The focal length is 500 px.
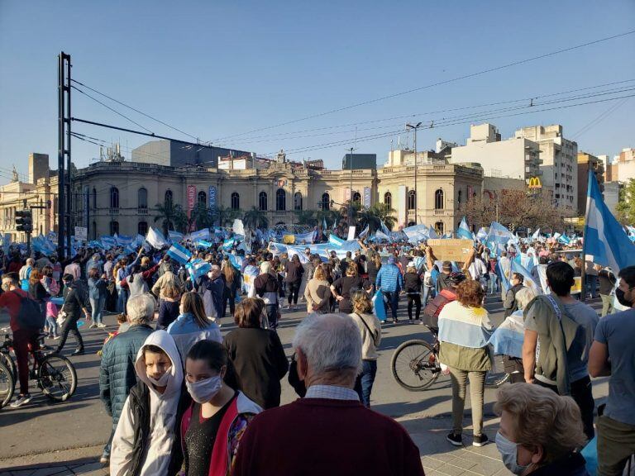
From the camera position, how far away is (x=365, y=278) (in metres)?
12.5

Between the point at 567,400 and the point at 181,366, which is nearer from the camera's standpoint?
the point at 567,400

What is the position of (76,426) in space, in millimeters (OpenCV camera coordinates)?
(-2825, 2205, 5895)

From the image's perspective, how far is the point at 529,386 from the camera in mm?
2199

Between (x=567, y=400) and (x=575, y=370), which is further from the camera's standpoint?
(x=575, y=370)

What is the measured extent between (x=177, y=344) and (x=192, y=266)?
32.1 feet

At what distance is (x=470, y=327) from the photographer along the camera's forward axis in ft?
16.7

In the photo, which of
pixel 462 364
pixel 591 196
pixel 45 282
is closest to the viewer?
pixel 462 364

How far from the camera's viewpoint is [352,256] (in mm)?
17984

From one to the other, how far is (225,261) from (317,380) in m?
11.8

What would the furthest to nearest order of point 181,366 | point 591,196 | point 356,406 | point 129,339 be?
point 591,196 → point 129,339 → point 181,366 → point 356,406

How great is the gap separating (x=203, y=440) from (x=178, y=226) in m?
58.7

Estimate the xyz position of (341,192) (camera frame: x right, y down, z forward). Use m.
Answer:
(3.06, -5.85, 65.31)

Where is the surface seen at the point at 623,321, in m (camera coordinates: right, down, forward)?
(2.00, 0.55, 3.28)

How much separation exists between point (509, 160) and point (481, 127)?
7.82 metres

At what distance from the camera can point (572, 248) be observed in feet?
84.1

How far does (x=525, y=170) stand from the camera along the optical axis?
70875mm

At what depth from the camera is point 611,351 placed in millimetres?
3307

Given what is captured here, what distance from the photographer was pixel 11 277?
7.02 meters

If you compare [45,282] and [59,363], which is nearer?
[59,363]

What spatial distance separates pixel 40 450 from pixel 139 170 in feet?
188

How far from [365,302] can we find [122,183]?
58.6 m

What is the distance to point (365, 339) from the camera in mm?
5332
